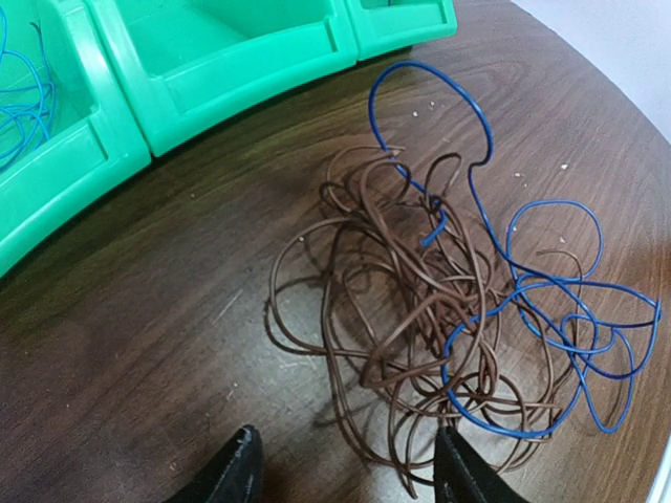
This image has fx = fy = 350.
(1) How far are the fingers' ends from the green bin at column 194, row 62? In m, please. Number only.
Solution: 0.149
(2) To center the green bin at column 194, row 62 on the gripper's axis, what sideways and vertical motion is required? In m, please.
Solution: 0.062 to the left, 0.111 up
